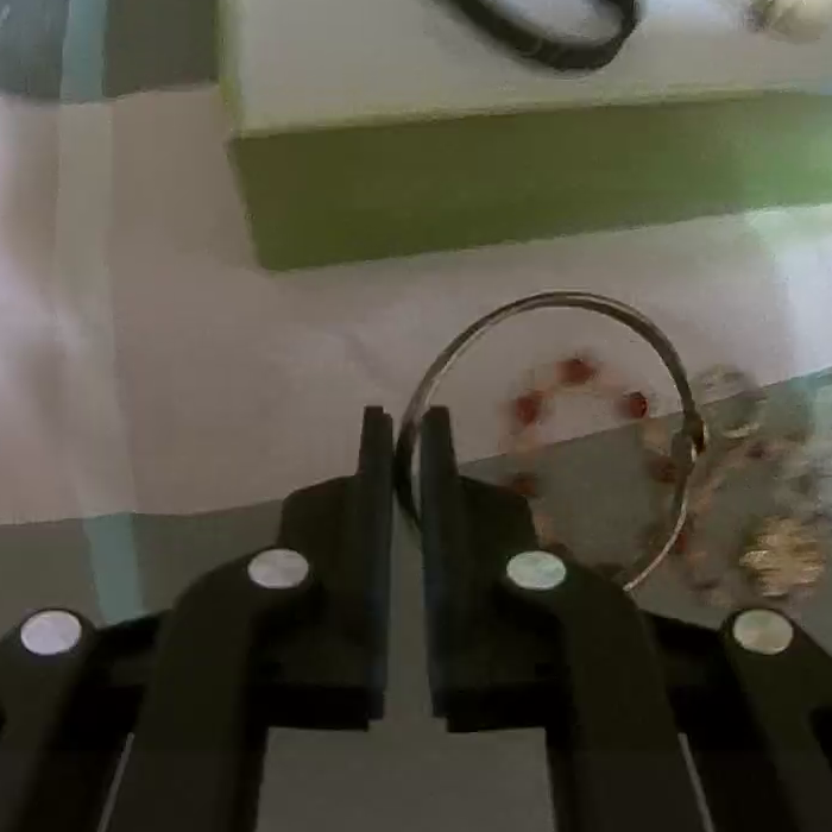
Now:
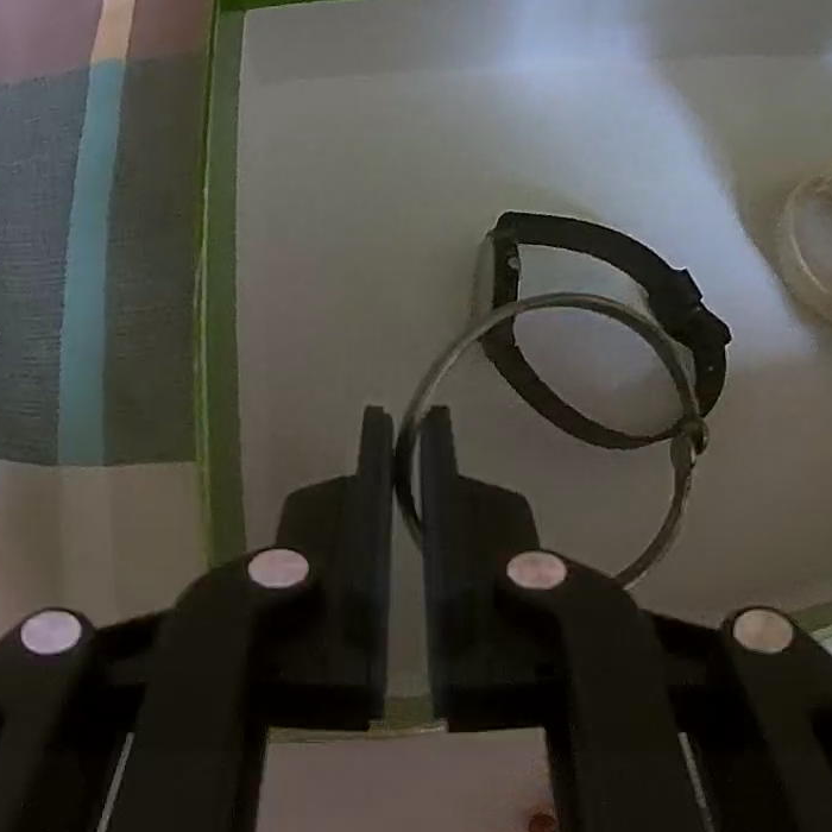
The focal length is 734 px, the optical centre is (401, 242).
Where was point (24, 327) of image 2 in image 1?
[35, 6]
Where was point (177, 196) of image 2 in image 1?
out of view
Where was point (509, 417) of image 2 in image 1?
[466, 41]
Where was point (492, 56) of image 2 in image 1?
out of view
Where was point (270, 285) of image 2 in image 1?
out of view
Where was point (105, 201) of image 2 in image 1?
out of view
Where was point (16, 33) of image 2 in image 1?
out of view
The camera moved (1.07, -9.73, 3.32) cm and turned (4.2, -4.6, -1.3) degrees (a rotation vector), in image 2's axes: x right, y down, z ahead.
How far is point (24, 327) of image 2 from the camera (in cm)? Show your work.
Same point in image 1: (35, 6)
Lens distortion: too large to triangulate
Estimated depth: about 21.2 cm
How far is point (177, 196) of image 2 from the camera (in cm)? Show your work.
Same point in image 1: out of view, so can't triangulate
Estimated depth: about 23.7 cm
